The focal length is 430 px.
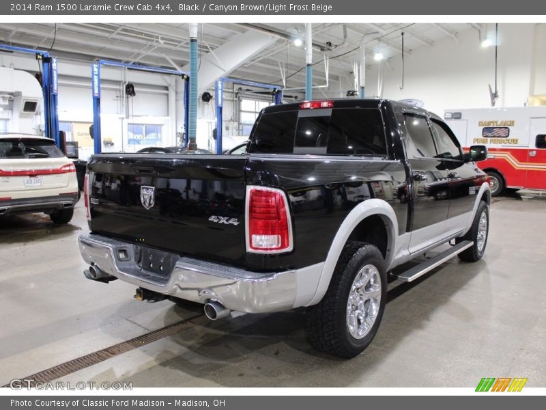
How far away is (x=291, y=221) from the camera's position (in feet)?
7.10

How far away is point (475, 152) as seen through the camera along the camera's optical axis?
4.55 m

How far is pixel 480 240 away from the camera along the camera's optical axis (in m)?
5.27

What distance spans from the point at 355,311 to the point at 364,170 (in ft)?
2.98

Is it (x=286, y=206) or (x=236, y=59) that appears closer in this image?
(x=286, y=206)

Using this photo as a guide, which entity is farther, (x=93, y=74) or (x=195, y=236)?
(x=93, y=74)

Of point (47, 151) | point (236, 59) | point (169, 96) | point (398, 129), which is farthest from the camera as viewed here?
point (169, 96)

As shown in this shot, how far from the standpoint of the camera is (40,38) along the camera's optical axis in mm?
15141

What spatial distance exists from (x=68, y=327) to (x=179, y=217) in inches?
60.6

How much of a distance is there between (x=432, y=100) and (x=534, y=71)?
4.47 meters

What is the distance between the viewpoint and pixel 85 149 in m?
14.9

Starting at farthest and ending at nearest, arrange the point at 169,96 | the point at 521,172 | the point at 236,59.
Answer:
the point at 169,96 → the point at 236,59 → the point at 521,172

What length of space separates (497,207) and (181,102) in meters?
15.3

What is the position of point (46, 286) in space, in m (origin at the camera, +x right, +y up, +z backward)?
(-2.18, -0.78, -4.13)

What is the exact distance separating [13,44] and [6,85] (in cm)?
826

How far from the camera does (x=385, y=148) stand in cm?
337

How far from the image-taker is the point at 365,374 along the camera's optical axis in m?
2.57

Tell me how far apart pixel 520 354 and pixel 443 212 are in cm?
143

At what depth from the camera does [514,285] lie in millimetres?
4352

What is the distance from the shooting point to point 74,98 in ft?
60.2

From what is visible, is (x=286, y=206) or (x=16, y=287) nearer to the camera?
(x=286, y=206)

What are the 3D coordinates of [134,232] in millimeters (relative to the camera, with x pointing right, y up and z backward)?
(-888, -178, -2760)

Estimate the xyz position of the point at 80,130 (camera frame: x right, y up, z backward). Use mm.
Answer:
(-6658, 2590, -14883)
